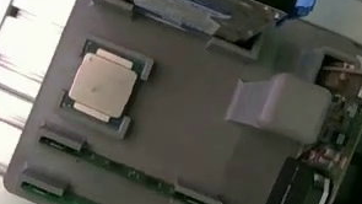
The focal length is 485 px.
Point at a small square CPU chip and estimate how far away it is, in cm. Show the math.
Position in the image: (102, 84)
Opposite edges: (74, 77), (129, 99)
Apparent size = √((129 - 74)² + (99 - 77)²) = 59 px
Actual size ≈ 4.4 cm
Distance from the camera = focal length · actual size / apparent size = 485 · 4.4 / 59 = 36.2 cm
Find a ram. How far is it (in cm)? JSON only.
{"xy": [128, 171], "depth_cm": 36.2}
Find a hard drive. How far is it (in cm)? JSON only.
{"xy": [205, 3], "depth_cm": 26.1}
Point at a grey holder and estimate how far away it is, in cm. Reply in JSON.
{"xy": [205, 132], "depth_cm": 37.1}
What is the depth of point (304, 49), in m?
0.37
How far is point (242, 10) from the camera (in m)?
0.24
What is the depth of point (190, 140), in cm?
37.1
